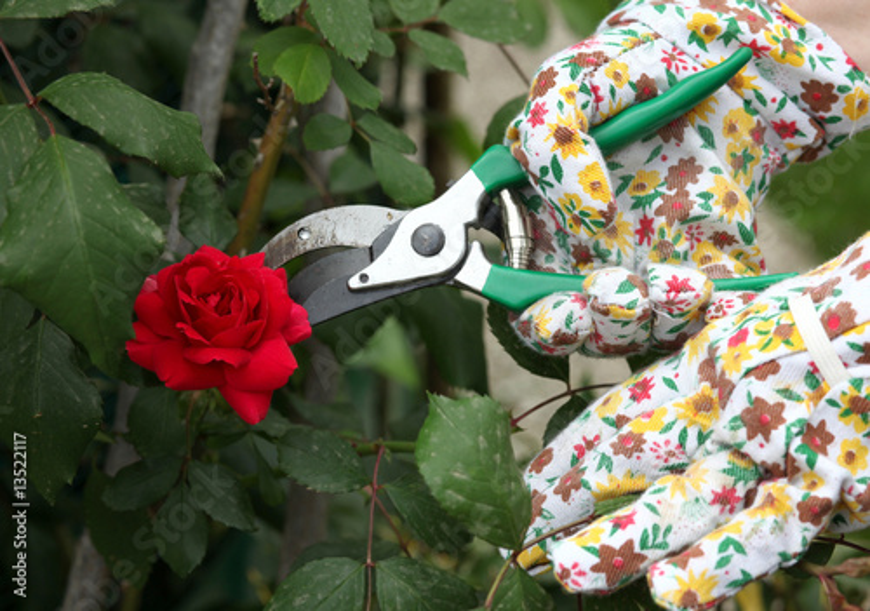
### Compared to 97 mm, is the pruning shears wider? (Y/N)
N

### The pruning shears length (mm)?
Approx. 203 mm

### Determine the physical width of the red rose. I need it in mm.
Approx. 63 mm

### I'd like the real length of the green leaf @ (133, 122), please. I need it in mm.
Approx. 68 mm

